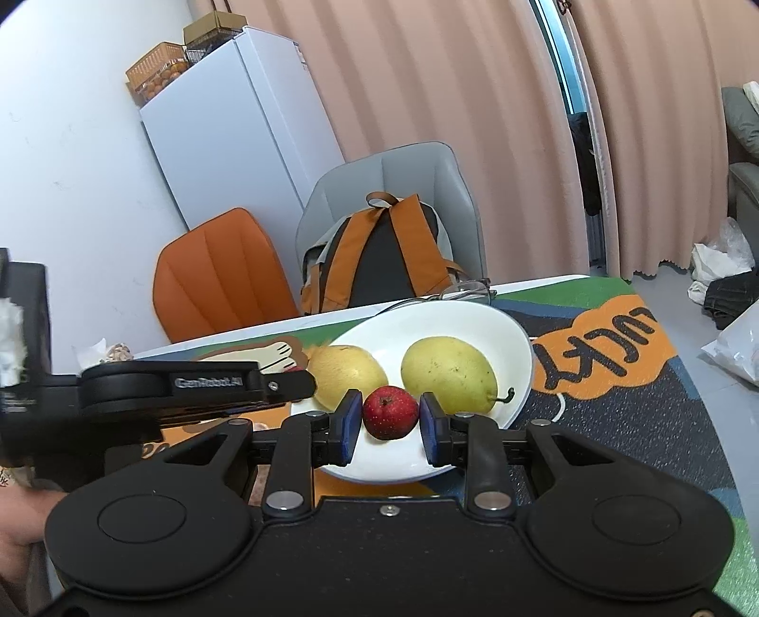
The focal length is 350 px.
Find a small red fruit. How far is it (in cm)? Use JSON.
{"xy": [390, 412], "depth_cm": 12.5}
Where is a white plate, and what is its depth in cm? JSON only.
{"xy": [474, 313], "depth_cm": 33.0}
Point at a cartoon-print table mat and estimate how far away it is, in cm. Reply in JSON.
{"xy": [616, 403], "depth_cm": 22.7}
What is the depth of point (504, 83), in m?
1.110
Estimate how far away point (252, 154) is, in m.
0.989
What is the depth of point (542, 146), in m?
1.222
